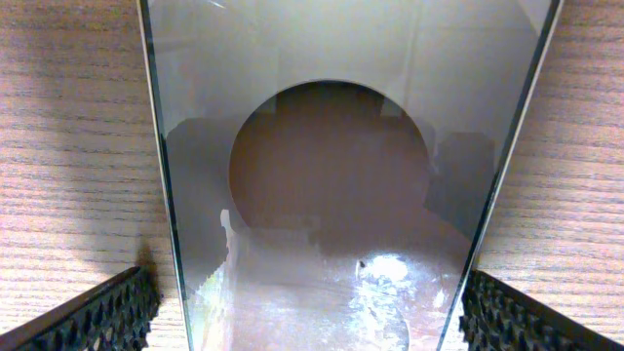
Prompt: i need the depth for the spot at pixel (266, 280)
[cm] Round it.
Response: Maybe 9 centimeters.

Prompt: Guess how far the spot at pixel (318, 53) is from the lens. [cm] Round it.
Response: Estimated at 7 centimeters.

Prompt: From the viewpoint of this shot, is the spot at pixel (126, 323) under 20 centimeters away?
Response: yes

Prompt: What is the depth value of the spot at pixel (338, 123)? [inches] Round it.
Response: Estimated at 3 inches.

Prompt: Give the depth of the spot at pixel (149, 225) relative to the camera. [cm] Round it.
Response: Looks like 9 centimeters.

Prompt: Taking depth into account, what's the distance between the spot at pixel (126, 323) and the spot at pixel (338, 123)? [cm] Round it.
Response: Estimated: 8 centimeters.

